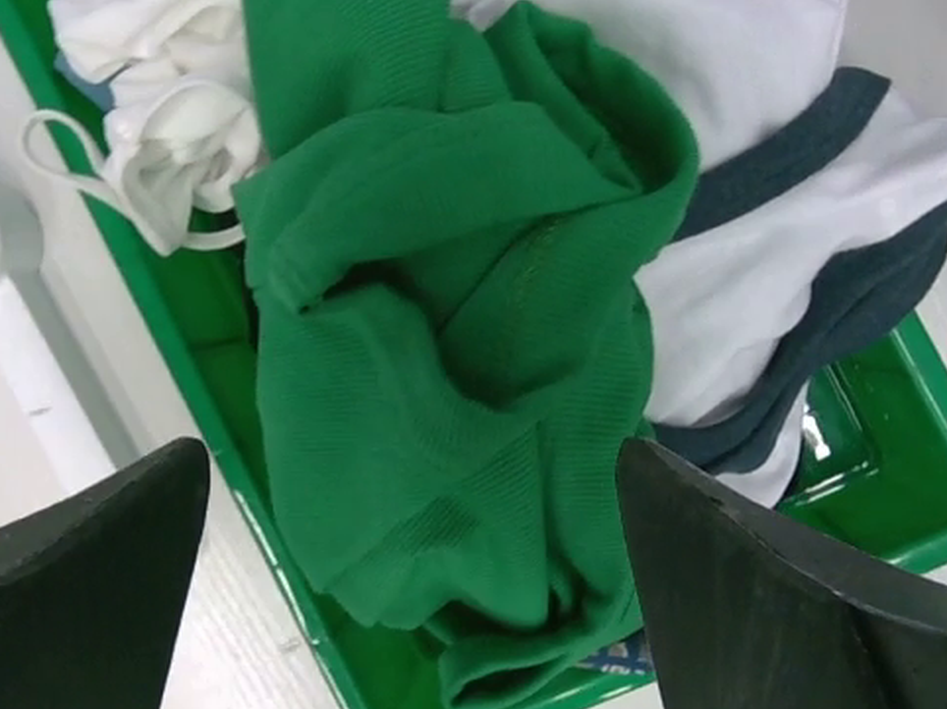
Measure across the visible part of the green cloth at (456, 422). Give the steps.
Physical size ≈ 17.7 cm
Edges: (446, 705), (472, 30)
Apparent size = √((472 - 446)² + (705 - 30)²) = 676 px
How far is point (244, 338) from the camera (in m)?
0.33
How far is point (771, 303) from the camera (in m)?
0.23
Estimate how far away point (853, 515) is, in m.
0.29
